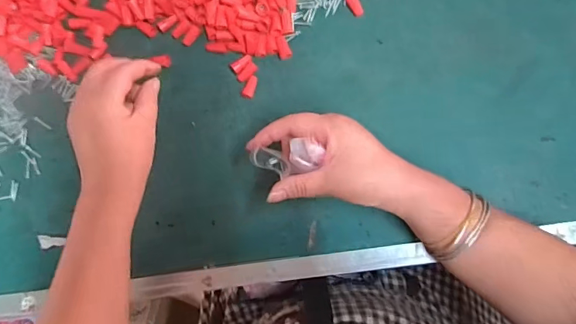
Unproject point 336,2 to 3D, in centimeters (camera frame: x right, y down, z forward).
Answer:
(4.9, -16.0, 45.9)

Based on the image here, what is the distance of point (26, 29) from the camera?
1.632 ft

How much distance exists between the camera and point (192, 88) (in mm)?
476

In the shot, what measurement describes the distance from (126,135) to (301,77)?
0.591 ft

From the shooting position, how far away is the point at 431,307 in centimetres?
52.5

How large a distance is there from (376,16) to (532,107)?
6.67 inches

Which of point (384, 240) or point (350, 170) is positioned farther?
point (384, 240)

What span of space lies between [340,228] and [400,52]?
18.1 cm

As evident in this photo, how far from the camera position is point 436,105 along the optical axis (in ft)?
1.452

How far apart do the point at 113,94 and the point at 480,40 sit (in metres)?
0.339

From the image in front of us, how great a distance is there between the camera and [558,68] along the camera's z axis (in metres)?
0.423

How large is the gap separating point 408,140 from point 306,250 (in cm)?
14.6

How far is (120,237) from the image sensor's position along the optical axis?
38.1 centimetres

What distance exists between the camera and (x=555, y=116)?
418mm

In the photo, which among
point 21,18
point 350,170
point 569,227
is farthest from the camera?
point 21,18

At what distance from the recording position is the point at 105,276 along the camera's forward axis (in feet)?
1.215

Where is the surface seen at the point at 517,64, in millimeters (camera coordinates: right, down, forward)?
(216, -92, 430)

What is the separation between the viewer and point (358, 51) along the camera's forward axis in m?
0.453

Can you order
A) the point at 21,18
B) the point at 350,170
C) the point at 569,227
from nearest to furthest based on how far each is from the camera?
the point at 350,170
the point at 569,227
the point at 21,18

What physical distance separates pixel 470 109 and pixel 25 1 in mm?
479

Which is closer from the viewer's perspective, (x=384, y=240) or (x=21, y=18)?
(x=384, y=240)

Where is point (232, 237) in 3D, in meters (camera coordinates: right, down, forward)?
(-0.055, 0.075, 0.456)

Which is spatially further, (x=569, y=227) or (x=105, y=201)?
(x=569, y=227)
